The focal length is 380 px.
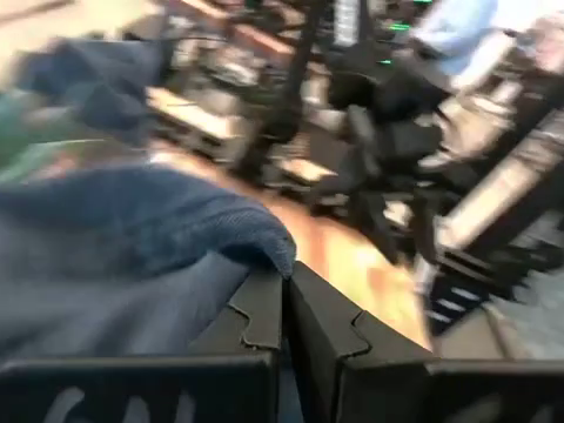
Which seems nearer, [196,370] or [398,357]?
[196,370]

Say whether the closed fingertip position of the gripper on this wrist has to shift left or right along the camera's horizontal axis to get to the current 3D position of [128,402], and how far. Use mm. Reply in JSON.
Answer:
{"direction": "left", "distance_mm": 17}

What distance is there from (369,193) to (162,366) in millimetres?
411

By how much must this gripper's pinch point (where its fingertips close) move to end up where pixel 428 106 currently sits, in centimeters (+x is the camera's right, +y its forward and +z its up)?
(15.9, 32.5, 13.7)

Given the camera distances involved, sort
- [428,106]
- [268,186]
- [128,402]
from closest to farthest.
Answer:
1. [128,402]
2. [428,106]
3. [268,186]

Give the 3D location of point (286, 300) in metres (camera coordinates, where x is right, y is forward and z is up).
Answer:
(0.001, 0.089, -0.021)

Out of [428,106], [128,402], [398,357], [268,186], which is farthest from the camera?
[268,186]

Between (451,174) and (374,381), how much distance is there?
1.404 ft

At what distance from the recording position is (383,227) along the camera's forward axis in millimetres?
435

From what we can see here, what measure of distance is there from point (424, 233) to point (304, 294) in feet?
1.249

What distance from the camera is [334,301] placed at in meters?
0.079

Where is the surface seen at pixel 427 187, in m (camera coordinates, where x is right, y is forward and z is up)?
(0.162, 0.437, 0.027)

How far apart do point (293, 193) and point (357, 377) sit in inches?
25.77

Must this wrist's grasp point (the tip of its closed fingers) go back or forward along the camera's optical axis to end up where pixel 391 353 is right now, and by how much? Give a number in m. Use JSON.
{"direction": "back", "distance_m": 0.049}

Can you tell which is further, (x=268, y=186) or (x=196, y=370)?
(x=268, y=186)

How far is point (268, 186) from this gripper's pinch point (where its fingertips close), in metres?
0.589

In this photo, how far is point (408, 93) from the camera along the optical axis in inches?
17.17

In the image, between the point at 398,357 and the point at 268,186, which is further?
the point at 268,186

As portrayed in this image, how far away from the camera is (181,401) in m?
0.034

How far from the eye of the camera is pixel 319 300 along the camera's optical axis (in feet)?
0.261

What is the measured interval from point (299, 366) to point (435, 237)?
37.9 centimetres

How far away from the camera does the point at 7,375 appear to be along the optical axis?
0.106ft

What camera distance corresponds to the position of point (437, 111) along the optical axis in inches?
17.23

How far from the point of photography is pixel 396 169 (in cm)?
42.4

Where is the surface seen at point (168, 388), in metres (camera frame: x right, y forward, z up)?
(-0.010, 0.033, -0.016)

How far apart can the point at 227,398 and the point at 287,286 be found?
5.7 cm

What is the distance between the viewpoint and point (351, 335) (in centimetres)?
6.6
